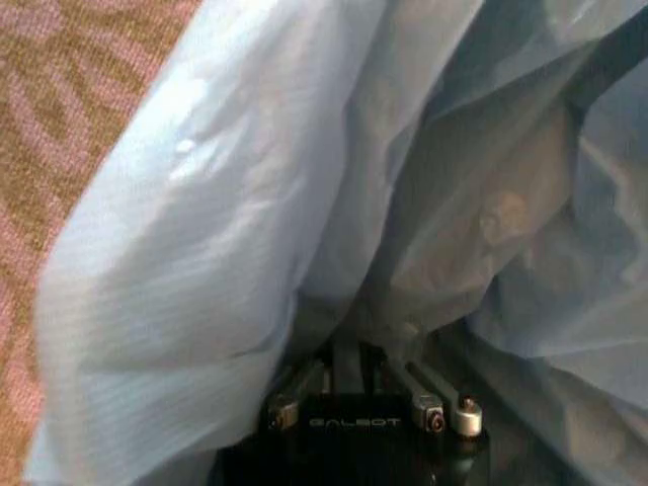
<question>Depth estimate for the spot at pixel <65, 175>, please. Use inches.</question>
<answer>8.4 in from the camera.</answer>
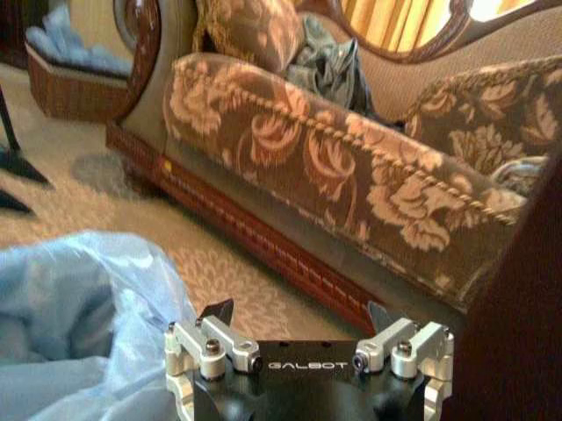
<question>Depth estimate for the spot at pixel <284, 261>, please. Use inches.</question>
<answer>33.4 in from the camera.</answer>
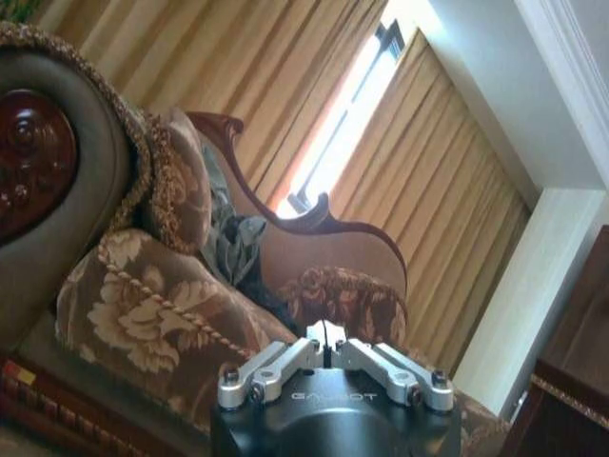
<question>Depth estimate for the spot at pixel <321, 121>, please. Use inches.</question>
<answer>90.7 in from the camera.</answer>
